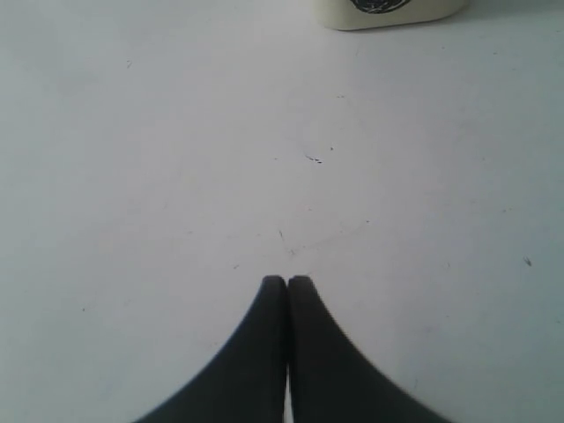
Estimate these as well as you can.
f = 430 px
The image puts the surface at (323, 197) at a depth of 285 millimetres.
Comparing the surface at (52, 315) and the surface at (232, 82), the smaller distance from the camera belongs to the surface at (52, 315).
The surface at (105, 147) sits 361 millimetres from the camera.
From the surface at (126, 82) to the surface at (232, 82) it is 110 millimetres.
